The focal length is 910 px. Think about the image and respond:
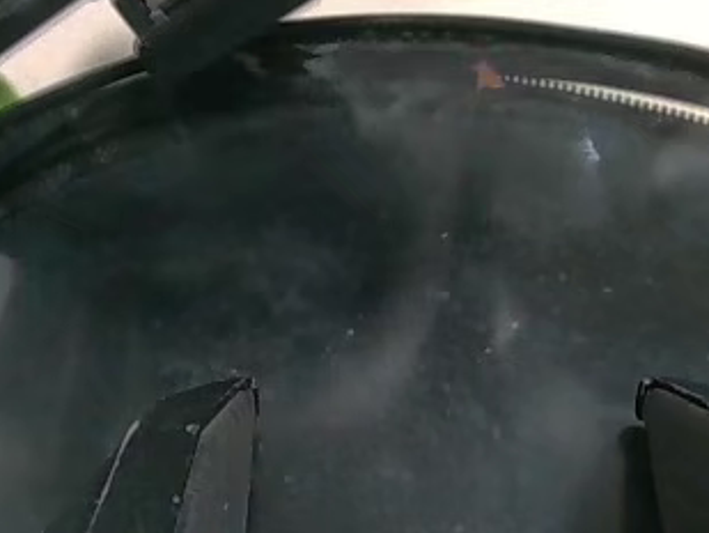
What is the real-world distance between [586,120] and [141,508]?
9.9 cm

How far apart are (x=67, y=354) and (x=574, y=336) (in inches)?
2.66

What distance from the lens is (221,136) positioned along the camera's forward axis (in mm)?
146

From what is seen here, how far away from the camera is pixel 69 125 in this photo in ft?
0.47

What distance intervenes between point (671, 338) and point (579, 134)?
39mm

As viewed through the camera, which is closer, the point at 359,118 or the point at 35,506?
the point at 35,506

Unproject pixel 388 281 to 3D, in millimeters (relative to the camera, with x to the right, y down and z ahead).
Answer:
(5, 2, 126)

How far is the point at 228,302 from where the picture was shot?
12.7 centimetres

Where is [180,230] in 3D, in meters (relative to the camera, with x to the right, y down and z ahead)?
(-0.026, -0.005, 0.137)

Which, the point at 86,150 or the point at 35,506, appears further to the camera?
the point at 86,150

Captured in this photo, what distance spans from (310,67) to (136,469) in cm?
9.2

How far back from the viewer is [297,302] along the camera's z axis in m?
0.12

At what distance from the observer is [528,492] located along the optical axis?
10.1 centimetres

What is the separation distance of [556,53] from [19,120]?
0.282ft

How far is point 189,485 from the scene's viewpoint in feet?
0.23

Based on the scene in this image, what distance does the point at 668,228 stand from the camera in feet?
0.42

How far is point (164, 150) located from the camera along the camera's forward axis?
14.5 centimetres

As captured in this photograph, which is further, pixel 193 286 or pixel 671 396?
pixel 193 286

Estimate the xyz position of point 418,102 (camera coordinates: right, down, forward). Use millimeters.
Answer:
(10, -26, 145)

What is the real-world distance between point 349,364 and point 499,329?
0.02 meters

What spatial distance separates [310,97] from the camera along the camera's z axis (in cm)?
14.7
